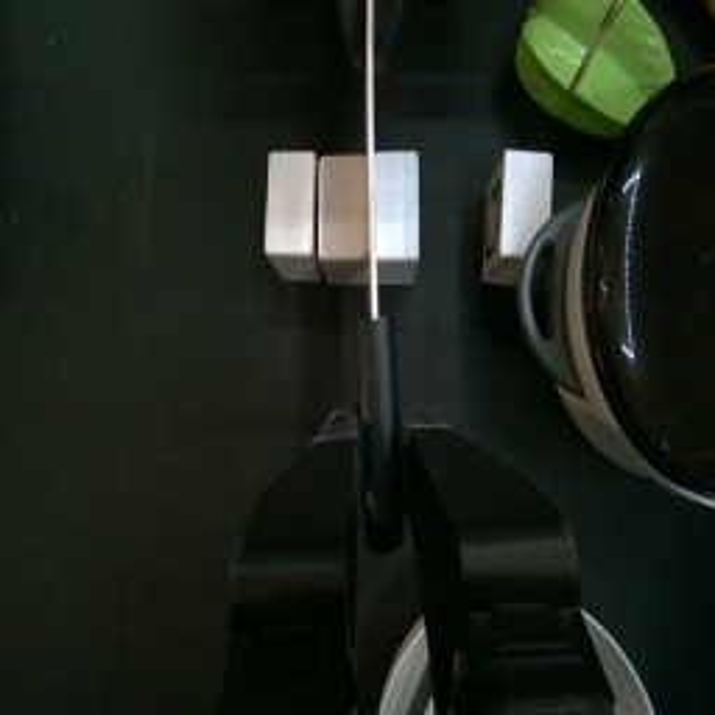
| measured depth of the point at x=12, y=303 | 219 millimetres |
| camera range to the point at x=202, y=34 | 236 millimetres |
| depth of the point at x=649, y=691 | 186 millimetres |
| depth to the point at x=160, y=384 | 211 millimetres |
